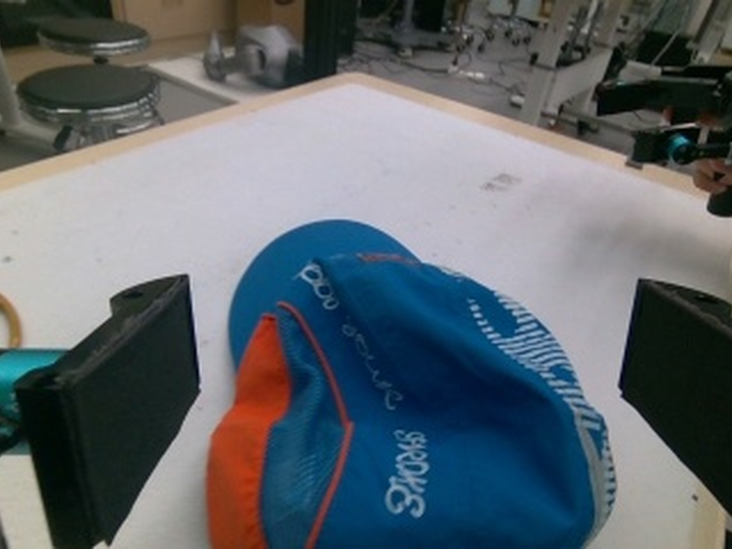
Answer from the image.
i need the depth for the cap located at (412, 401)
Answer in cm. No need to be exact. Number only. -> 19
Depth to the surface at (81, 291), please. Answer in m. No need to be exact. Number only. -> 0.31
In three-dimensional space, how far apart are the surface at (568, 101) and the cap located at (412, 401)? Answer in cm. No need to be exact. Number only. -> 265
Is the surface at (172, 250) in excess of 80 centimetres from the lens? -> No.
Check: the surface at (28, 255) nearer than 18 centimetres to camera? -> No.
